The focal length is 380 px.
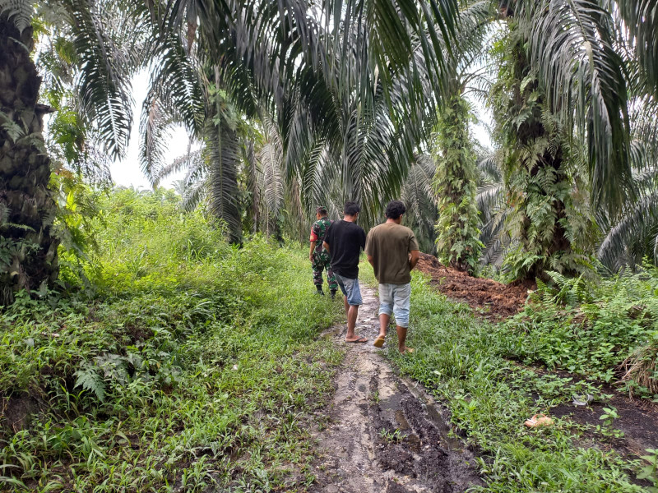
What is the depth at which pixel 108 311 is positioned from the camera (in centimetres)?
386

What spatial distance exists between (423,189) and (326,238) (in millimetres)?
14903

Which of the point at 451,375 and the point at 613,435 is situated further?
the point at 451,375

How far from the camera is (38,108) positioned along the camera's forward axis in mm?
3936

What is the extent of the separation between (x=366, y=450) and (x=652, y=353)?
257 centimetres

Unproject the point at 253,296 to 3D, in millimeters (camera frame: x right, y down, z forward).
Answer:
(-1202, 794, 6035)

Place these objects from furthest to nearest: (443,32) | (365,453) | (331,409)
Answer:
(331,409) → (365,453) → (443,32)

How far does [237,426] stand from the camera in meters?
2.82

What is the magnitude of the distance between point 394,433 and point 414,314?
2.95m

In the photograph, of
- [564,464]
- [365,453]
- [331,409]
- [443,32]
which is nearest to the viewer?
[443,32]

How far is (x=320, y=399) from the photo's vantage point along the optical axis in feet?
10.7

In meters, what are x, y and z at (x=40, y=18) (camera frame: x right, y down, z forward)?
(-3.01, -2.38, 3.95)

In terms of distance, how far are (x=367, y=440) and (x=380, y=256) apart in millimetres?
2068

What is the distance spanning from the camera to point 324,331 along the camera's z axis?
5.23 metres

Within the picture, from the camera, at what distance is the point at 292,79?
380cm

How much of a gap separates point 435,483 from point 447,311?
3.42 m

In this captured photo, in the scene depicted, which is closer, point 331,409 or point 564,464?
point 564,464

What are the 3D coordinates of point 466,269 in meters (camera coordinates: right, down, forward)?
(3.58, 0.61, 9.81)

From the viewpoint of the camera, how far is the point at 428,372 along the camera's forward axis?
141 inches

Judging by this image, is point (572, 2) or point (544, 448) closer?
point (544, 448)

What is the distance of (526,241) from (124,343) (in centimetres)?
568

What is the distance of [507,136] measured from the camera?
6.00m

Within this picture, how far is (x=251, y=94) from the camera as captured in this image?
4410 mm
